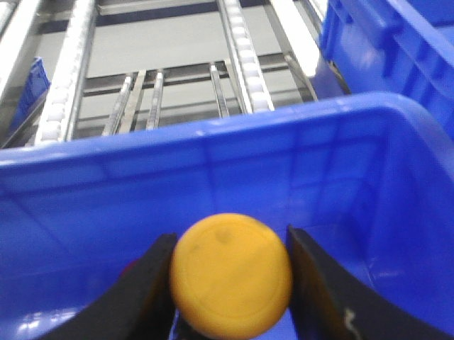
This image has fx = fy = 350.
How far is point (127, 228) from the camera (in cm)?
30.0
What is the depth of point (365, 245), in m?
0.32
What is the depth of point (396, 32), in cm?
33.1
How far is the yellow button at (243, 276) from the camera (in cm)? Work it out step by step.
Actual size ≈ 3.5 cm
Edges: (170, 276), (291, 276)
Size in the image = 291 - 170 = 121 px
Distance from the camera = focal length × actual size / size in the image = 350 × 3.5 / 121 = 10.1 cm
